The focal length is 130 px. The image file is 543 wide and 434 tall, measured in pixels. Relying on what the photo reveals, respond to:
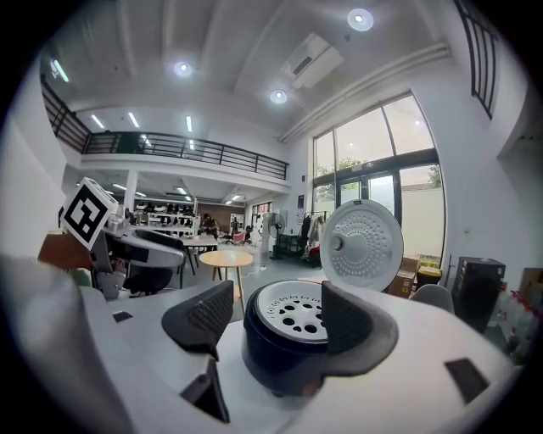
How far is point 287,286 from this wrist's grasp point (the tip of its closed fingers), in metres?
0.32

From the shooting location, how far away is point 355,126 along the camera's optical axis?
11.126 ft

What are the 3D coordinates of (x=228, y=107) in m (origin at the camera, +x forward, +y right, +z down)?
(4.378, -1.988, -4.949)

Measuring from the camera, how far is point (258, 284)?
2.62m

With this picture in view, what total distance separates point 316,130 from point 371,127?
236.6 cm

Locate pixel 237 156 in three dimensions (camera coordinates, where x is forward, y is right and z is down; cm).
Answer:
(499.4, -156.2, -270.4)

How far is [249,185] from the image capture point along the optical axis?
501.3 centimetres

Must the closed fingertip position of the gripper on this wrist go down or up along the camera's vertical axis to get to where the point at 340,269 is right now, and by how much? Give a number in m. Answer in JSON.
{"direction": "down", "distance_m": 0.113}

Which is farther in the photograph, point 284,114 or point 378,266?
point 284,114

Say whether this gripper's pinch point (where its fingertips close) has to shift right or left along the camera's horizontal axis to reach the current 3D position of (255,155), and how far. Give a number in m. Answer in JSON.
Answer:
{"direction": "left", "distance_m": 0.811}

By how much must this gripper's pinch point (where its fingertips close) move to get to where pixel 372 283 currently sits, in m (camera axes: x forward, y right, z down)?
(0.171, 0.270, 0.117)

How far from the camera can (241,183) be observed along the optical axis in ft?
15.94

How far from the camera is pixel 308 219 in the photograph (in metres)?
4.41

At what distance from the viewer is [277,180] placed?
5.53 meters

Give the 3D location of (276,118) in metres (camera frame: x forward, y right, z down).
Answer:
(5.304, 0.093, -4.977)

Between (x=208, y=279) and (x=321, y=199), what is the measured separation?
14.454 ft

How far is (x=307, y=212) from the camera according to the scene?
4862mm

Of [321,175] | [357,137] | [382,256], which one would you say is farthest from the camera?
[321,175]

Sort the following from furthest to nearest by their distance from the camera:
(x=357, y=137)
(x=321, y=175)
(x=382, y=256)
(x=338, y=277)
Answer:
(x=321, y=175)
(x=357, y=137)
(x=338, y=277)
(x=382, y=256)

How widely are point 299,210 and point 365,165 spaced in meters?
2.87

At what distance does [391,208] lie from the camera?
8.298ft

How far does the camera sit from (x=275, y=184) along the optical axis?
18.291 feet

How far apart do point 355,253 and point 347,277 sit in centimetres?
8.3

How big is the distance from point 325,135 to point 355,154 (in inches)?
74.59

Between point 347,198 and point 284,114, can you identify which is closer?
point 347,198

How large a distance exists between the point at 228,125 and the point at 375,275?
22.060ft
